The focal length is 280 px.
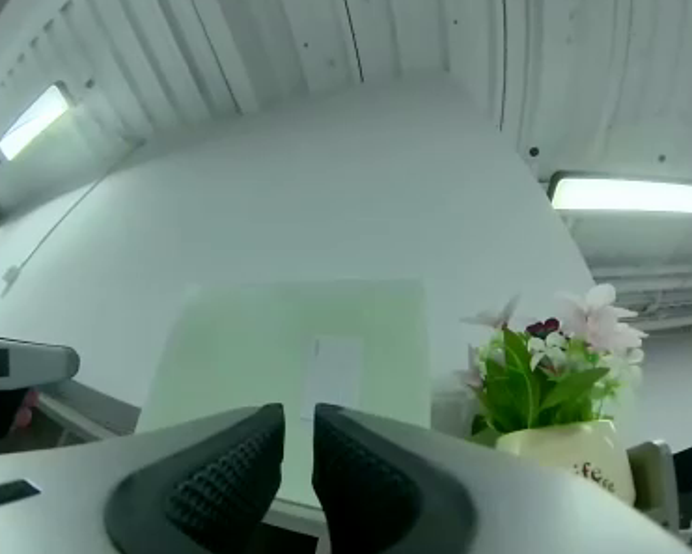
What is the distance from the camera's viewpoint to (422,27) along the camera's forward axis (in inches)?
42.05

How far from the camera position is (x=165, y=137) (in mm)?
1383

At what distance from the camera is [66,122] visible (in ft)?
4.06

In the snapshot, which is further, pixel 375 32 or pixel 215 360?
pixel 375 32

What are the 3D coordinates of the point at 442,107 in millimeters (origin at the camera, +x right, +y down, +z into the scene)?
(360, -590, 894)

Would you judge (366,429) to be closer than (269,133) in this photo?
Yes

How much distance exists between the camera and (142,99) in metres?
1.24

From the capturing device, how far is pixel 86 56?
97.5cm

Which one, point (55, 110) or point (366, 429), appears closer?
point (366, 429)

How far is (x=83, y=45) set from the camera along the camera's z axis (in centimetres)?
91.8

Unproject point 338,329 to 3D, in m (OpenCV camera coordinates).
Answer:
(-0.008, 0.058, 0.309)

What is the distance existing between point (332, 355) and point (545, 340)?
19.6 centimetres

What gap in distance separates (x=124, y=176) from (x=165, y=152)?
253mm

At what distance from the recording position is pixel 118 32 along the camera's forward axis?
0.92m

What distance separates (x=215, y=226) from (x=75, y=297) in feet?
1.52

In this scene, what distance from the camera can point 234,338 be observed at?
12.69 inches

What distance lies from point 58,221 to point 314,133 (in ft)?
4.57
